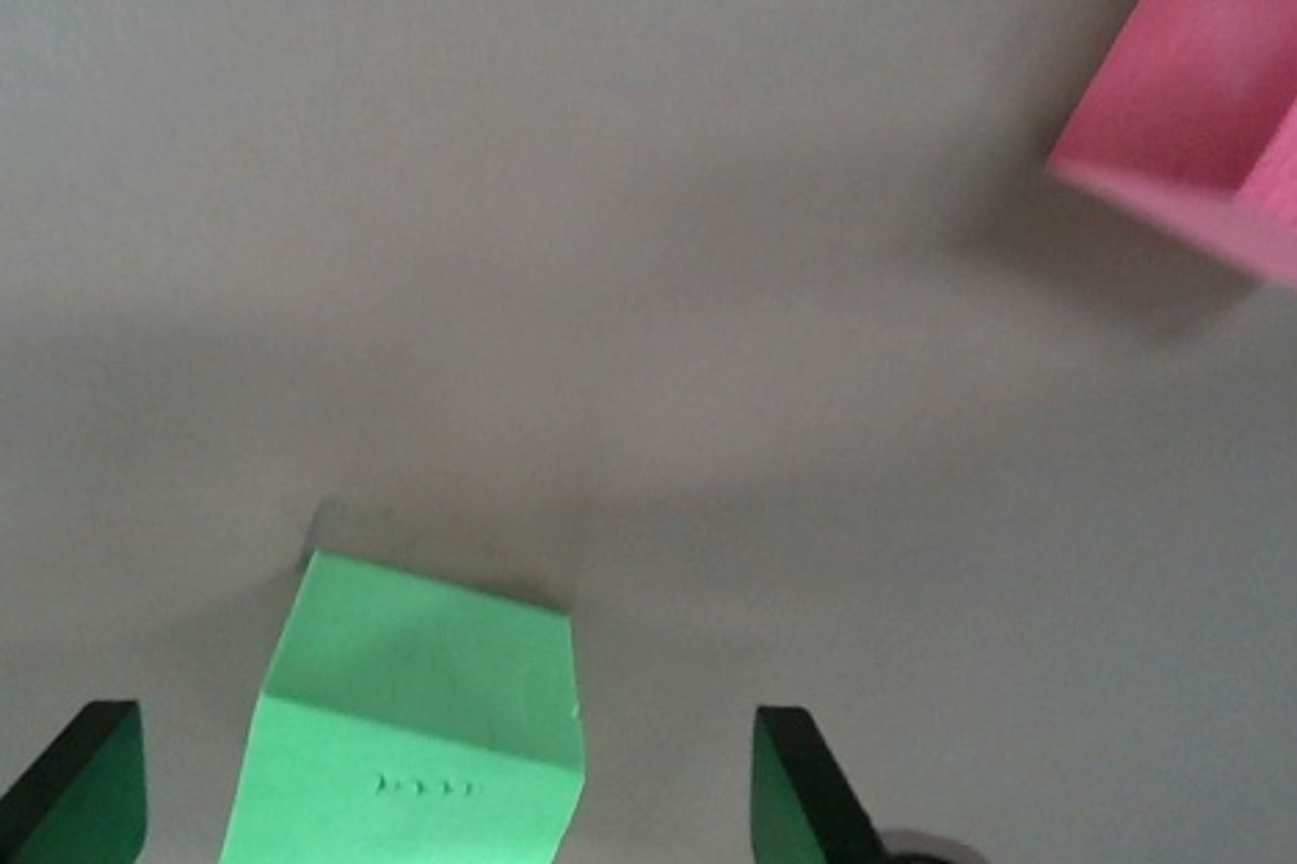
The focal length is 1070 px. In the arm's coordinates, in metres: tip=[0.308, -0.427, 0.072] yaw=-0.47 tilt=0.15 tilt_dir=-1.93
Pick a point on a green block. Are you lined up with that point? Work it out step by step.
Green block: at (404, 810)
Going straight down, the gripper lands at: (461, 550)
Error right in the image: about -0.010 m
Error up in the image: about -0.026 m
Image right, in the arm's axes = (cos(yaw), sin(yaw)) = (cos(-0.47), sin(-0.47)) = (0.892, -0.453)
Image up, in the arm's axes = (-sin(yaw), cos(yaw)) = (0.453, 0.892)
Move = error right * image right + error up * image up = -0.010 * (0.892, -0.453) + (-0.026) * (0.453, 0.892) = (-0.021, -0.019) m
Target = tip + move = (0.308, -0.427) + (-0.021, -0.019) = (0.287, -0.446) m
Length of the move = sqrt((-0.021)^2 + (-0.019)^2) = 0.028 m
Lined up (within 0.02 m)? 0.028 >= 0.02, so no
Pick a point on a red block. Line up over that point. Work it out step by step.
Red block: at (1248, 75)
Going straight down, the gripper lands at: (461, 550)
Error right in the image: about 0.134 m
Error up in the image: about 0.101 m
Image right, in the arm's axes = (cos(yaw), sin(yaw)) = (cos(-0.47), sin(-0.47)) = (0.892, -0.453)
Image up, in the arm's axes = (-sin(yaw), cos(yaw)) = (0.453, 0.892)
Move = error right * image right + error up * image up = 0.134 * (0.892, -0.453) + 0.101 * (0.453, 0.892) = (0.165, 0.029) m
Target = tip + move = (0.308, -0.427) + (0.165, 0.029) = (0.473, -0.398) m
Length of the move = sqrt(0.165^2 + 0.029^2) = 0.168 m
Lined up to begin with (within 0.02 m)? 0.168 >= 0.02, so no
